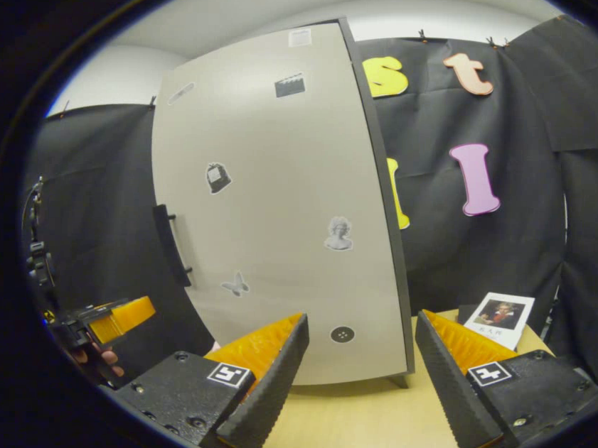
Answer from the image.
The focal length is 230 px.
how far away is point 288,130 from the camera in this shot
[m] Somewhere near 0.300 m.
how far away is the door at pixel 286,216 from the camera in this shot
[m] Somewhere near 0.321 m.
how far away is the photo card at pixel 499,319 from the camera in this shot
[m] Somewhere near 0.339 m.
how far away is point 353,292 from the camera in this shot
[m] Somewhere near 0.324 m.
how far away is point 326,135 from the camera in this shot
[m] Somewhere near 0.293 m.
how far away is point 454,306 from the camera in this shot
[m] Somewhere near 0.674 m.
